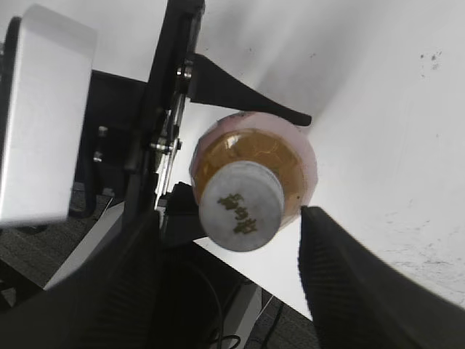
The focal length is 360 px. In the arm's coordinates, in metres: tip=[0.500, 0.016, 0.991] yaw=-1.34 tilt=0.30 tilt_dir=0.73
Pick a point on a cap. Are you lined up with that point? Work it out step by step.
Cap: pixel (240, 206)
Where the gripper would land: (231, 235)
Error right in the picture ~ 0.003 m
Error up in the picture ~ 0.010 m
Picture right, in the arm's axes = (cos(yaw), sin(yaw)) = (cos(-1.34), sin(-1.34)) = (0.229, -0.973)
Picture up, in the arm's axes = (-sin(yaw), cos(yaw)) = (0.973, 0.229)
Move = error right * picture right + error up * picture up = 0.003 * (0.229, -0.973) + 0.010 * (0.973, 0.229) = (0.010, -0.001) m
Target = tip + move = (0.500, 0.016) + (0.010, -0.001) = (0.510, 0.015) m
Length of the move = sqrt(0.010**2 + (-0.001)**2) = 0.010 m
Lined up (within 0.02 m)? 0.010 < 0.02, so yes
